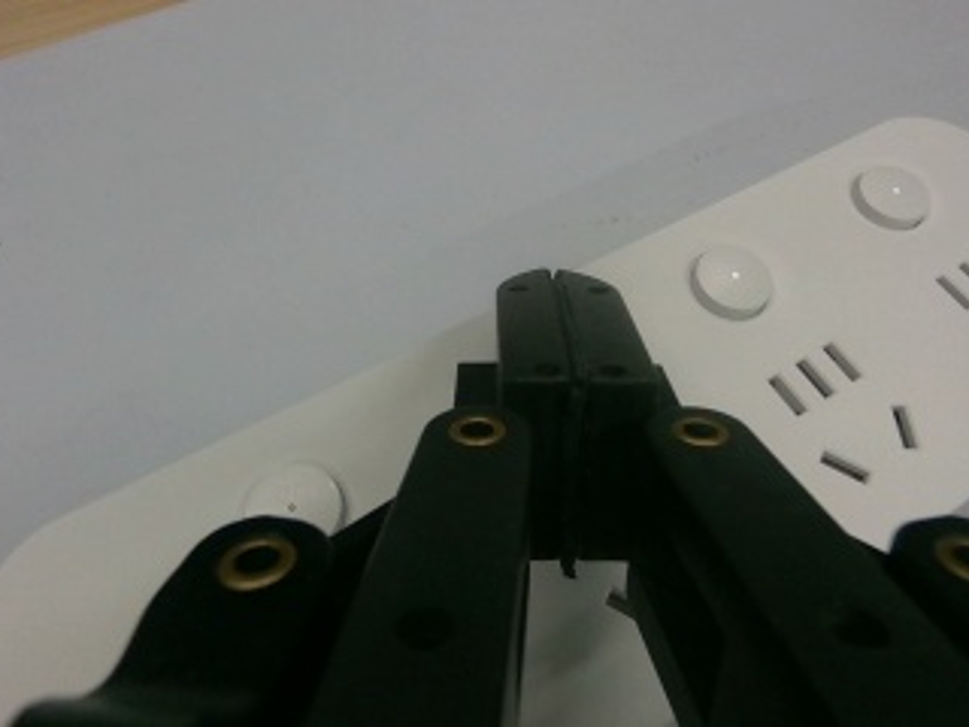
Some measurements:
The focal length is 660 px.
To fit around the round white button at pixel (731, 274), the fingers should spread 1.4 centimetres.
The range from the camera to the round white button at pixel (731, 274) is 12.2 centimetres.
